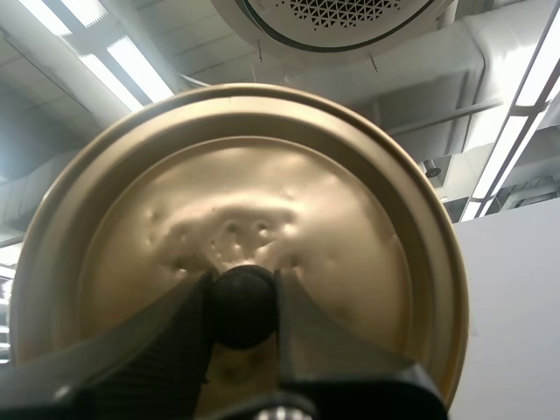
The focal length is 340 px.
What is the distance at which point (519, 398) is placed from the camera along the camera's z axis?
34.9 cm

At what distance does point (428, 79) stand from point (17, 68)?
2.552m

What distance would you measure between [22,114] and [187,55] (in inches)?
53.90

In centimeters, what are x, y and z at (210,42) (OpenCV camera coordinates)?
(-48.8, -107.5, 218.0)

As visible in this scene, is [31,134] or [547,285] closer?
[547,285]

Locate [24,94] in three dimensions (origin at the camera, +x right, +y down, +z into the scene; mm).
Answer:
(-1852, -813, 2380)

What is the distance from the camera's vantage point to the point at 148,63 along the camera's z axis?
4.196 feet

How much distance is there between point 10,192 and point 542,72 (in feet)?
11.226

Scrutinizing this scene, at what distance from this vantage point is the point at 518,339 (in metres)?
0.372

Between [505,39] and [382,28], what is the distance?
803 millimetres

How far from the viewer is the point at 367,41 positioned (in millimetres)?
1253

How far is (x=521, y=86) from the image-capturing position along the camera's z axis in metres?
1.585

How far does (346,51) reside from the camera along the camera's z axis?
1.304 m

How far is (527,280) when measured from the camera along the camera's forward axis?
1.261ft

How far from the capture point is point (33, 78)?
2285 millimetres

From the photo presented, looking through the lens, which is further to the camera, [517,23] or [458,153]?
[458,153]

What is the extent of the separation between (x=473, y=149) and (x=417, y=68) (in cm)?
101.0

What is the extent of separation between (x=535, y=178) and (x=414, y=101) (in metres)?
2.251

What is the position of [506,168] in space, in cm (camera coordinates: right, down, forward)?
(144.4, -26.7, 221.3)

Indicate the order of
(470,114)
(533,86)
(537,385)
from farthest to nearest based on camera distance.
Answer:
1. (470,114)
2. (533,86)
3. (537,385)

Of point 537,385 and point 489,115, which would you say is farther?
point 489,115

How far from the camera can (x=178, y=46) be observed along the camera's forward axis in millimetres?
2184

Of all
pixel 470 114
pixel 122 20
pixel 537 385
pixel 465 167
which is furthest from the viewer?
pixel 465 167
